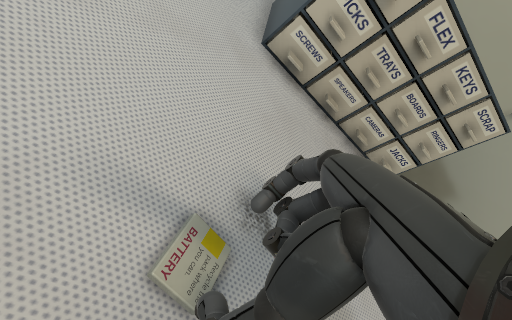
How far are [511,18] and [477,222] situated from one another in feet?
1.32

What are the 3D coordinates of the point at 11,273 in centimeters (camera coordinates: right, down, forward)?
(-9.6, 4.4, 10.5)

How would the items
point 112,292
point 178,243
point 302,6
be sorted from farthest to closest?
1. point 302,6
2. point 178,243
3. point 112,292

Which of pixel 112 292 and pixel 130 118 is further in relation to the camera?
pixel 130 118

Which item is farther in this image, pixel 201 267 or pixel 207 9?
pixel 207 9

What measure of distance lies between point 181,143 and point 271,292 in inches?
5.37

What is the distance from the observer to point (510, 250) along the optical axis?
0.05 meters

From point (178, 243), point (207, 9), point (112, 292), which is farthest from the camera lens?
point (207, 9)

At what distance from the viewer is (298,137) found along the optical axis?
338 millimetres

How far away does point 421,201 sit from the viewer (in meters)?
0.07

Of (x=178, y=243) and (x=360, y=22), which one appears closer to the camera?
(x=178, y=243)

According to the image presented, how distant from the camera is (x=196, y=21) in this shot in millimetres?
280

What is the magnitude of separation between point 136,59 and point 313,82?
28.2cm

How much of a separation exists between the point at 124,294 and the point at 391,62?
40.1 centimetres

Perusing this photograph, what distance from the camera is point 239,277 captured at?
0.18 meters

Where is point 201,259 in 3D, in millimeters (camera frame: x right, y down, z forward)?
(-32, 59, 159)

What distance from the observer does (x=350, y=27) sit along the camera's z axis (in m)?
0.34

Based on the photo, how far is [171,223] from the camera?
0.533 feet

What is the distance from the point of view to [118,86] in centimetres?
17.6

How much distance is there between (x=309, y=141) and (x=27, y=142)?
29.3 cm

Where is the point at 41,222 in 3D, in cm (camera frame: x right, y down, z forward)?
(-9.4, 2.8, 11.8)

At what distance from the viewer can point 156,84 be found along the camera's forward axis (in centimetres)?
20.2

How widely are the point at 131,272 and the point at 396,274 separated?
0.12 metres
